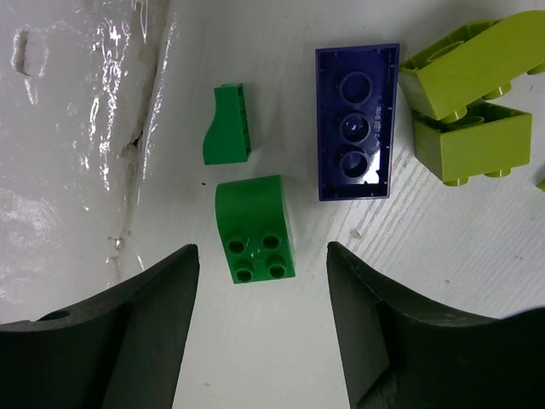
Q1. If the camera swivels sideways, in which direction, left or right, is the small green brick @ (470,66) lost before it is ever centred?
[a] right
[b] left
A1. b

Q2. Suppose the robot wants the small green brick @ (470,66) to leave its view as fast as possible. Should it rotate the camera left or right?
[a] right
[b] left
A2. b

Q3. If the photo is rotated 180 degrees, on which side of the tiny green lego @ (252,223) does the purple brick @ (356,77) appear, right or left?
[a] right
[b] left
A3. b

Q4. The gripper is over the purple brick @ (356,77) and must go to the tiny green lego @ (252,223). Which way across the image should it move, left or right?
[a] right
[b] left
A4. b

